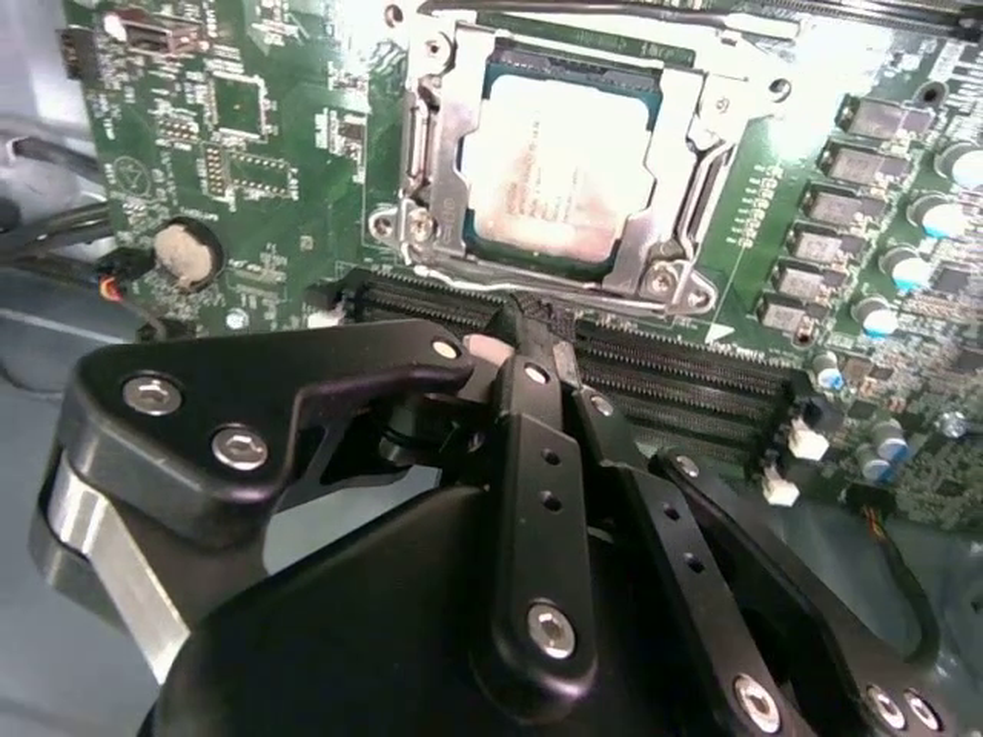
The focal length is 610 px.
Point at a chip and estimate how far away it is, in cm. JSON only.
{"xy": [555, 192], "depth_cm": 15.8}
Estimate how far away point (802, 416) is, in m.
0.174
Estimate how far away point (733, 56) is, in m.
0.137
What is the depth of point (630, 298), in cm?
17.4
